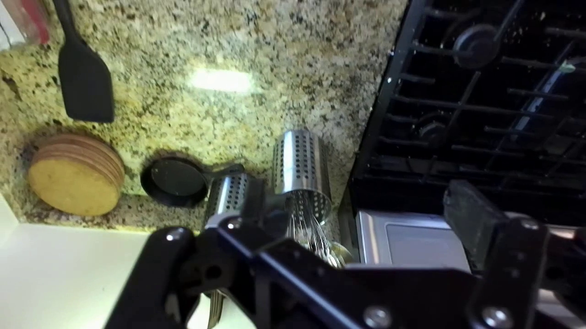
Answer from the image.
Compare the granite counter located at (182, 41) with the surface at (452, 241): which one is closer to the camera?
granite counter located at (182, 41)
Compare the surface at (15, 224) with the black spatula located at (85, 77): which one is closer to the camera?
black spatula located at (85, 77)
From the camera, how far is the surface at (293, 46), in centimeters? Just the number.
62
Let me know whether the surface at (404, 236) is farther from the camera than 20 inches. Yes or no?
Yes
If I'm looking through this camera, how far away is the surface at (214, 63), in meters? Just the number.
0.64
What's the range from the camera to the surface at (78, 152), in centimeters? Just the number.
70
